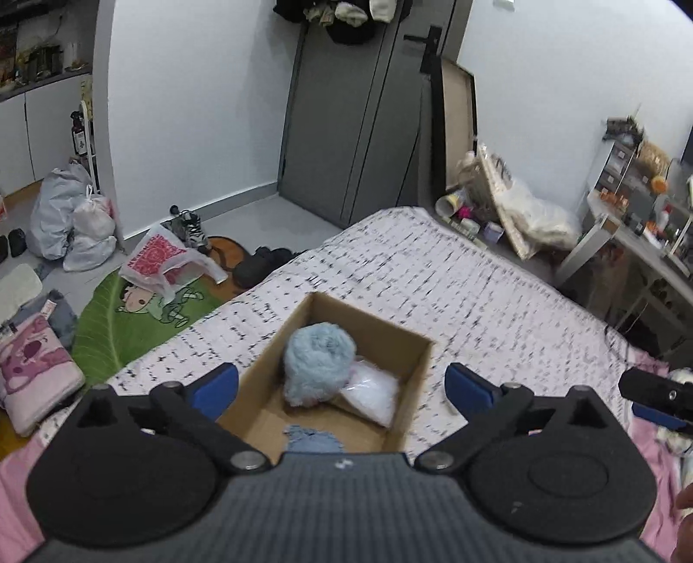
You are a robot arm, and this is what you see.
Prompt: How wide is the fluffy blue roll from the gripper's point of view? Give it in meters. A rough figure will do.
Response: 0.07

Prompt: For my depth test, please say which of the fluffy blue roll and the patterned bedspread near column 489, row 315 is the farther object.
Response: patterned bedspread

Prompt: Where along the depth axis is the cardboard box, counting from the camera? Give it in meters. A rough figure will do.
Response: 0.33

